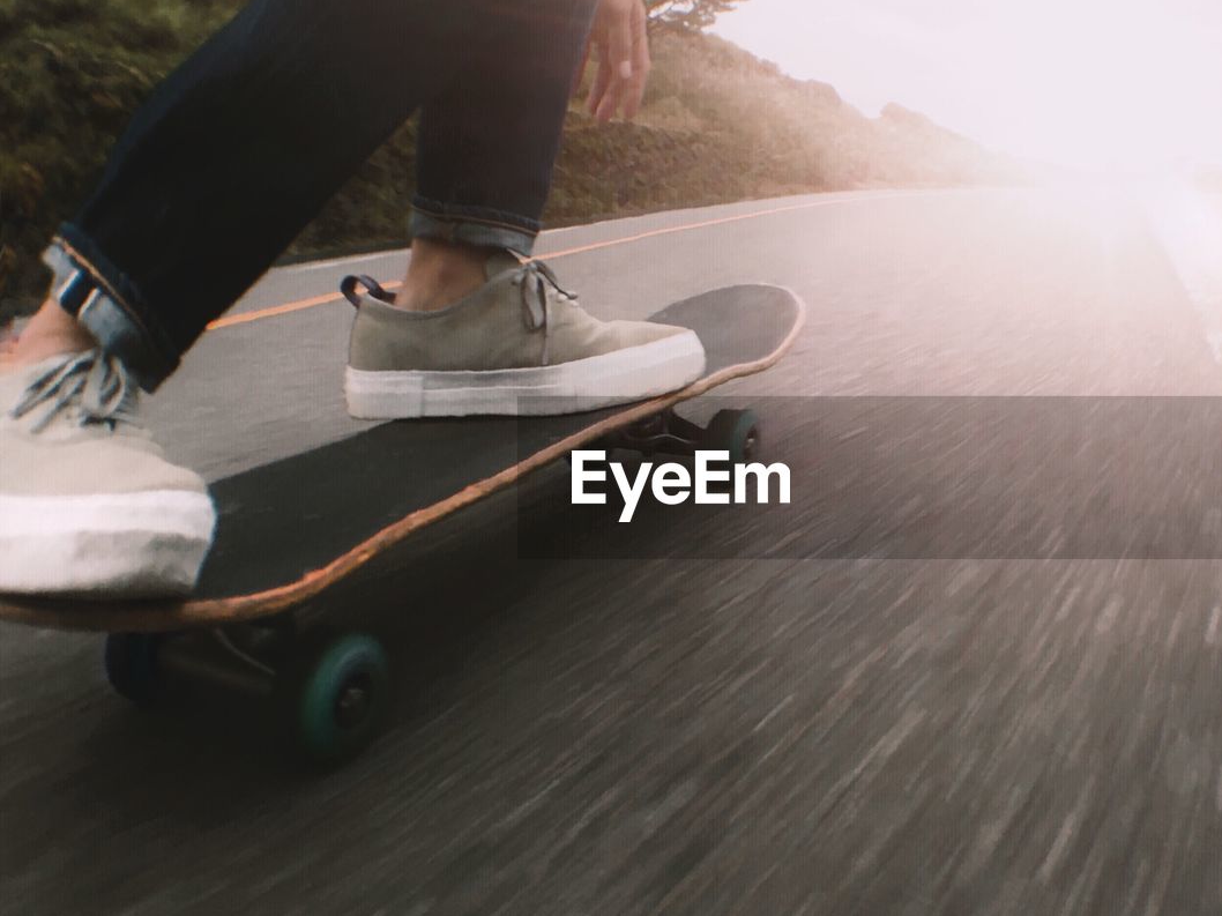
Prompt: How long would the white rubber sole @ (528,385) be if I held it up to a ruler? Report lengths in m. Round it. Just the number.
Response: 0.3

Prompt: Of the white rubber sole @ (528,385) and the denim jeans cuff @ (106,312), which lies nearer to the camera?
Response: denim jeans cuff

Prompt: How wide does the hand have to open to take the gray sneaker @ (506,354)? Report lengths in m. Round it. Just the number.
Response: 0.1

